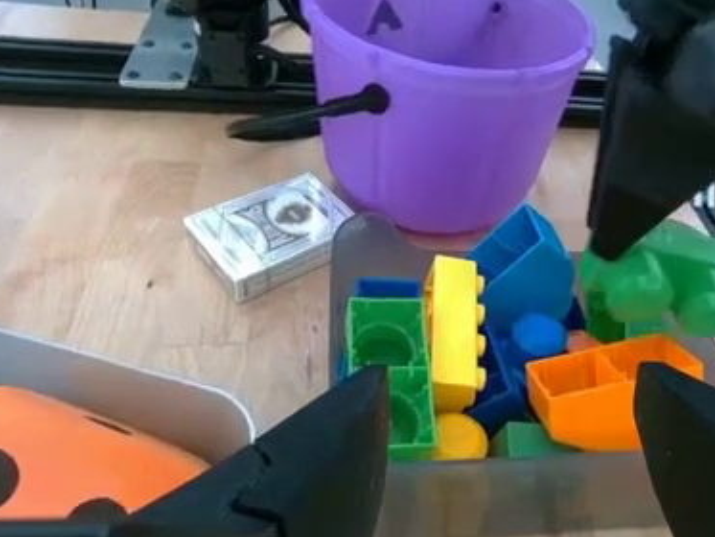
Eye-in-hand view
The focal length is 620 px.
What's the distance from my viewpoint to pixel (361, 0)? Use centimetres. 42.7cm.
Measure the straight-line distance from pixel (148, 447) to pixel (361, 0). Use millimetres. 332mm.
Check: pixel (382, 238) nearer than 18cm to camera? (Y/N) N.
